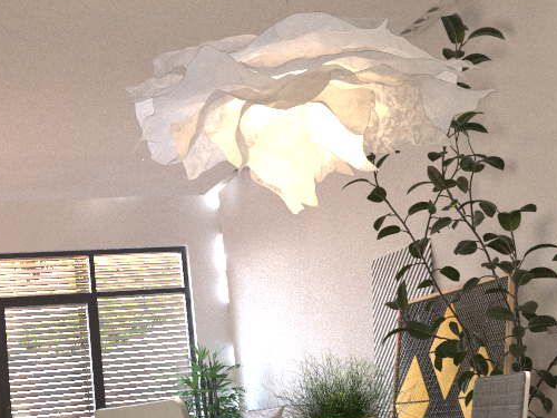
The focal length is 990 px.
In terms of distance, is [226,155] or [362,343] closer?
[226,155]

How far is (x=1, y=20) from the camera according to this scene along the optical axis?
20.1ft

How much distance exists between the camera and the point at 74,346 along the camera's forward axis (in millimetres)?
11027

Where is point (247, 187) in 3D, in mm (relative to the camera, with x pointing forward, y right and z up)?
(10945, -343, 231)

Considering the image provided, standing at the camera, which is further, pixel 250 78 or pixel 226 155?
pixel 226 155

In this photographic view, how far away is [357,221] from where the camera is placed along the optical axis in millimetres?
8489

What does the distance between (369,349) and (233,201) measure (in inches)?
141

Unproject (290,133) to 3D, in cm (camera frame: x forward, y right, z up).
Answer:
(285, 3, 22)

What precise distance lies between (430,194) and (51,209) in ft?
17.3

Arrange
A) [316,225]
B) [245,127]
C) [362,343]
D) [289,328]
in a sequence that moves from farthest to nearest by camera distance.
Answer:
[289,328] > [316,225] > [362,343] > [245,127]

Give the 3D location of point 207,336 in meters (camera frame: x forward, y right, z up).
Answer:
(11.45, -0.83, -1.49)

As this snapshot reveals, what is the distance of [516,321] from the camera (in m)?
5.51

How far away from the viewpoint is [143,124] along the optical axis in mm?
2988

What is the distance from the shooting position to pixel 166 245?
11.5 metres

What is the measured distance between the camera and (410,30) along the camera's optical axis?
24.3ft

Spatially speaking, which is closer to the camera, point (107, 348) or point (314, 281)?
point (314, 281)

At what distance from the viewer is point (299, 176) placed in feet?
9.46

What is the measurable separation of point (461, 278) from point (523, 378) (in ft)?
12.2

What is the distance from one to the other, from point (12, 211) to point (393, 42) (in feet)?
28.8

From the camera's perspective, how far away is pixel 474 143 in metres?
6.83

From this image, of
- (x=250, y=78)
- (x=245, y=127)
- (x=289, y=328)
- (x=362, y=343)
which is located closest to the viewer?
(x=250, y=78)

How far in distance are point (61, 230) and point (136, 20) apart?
5.18 meters

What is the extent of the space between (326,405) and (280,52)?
1.03 meters
